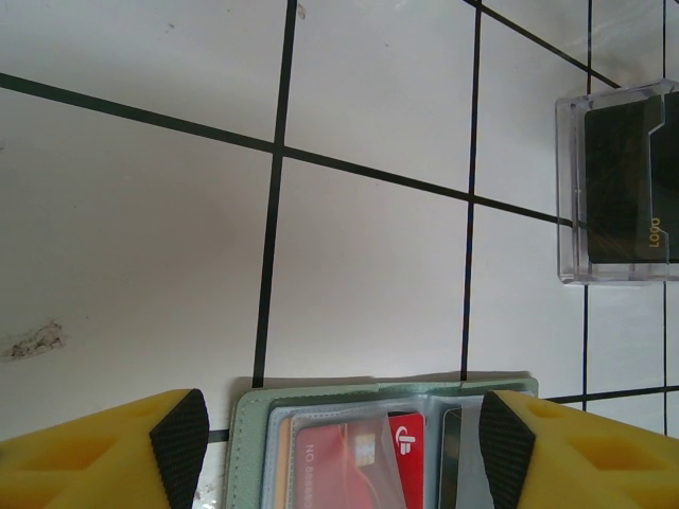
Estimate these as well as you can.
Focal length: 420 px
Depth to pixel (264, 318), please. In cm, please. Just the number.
14.7
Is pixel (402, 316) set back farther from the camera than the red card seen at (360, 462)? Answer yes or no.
yes
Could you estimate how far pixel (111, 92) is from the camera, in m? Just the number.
0.126
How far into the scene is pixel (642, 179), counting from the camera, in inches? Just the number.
8.3
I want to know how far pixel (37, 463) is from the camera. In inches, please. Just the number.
2.5
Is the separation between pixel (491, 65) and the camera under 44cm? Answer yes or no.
yes
